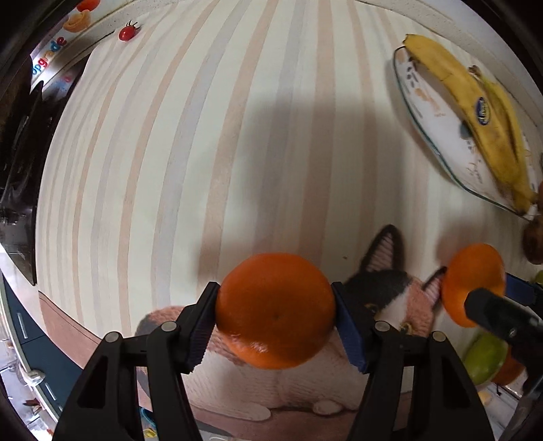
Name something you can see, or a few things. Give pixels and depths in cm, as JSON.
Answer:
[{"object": "cat-print mat", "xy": [390, 292], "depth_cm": 12.7}]

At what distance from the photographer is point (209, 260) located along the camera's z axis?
134 millimetres

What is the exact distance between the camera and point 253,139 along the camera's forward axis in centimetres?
13.3

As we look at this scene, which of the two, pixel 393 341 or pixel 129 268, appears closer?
pixel 393 341

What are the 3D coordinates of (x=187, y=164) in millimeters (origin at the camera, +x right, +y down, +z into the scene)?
(-61, -47, 135)

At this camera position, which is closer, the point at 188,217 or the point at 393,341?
the point at 393,341

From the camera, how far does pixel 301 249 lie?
0.429 feet

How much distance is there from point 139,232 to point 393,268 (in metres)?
0.19

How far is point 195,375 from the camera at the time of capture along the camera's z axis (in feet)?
0.43

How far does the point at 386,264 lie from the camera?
0.418ft

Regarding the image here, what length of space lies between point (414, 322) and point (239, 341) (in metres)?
0.13

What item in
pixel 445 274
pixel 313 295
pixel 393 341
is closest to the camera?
pixel 393 341

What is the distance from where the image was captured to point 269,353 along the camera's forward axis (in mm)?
84

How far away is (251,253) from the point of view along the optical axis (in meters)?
0.13

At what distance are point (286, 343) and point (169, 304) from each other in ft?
0.32

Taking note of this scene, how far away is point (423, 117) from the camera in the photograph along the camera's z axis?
4.64 inches

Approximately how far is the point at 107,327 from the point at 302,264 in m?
0.19

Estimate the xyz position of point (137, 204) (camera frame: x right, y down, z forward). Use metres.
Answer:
(-0.105, -0.020, 0.137)
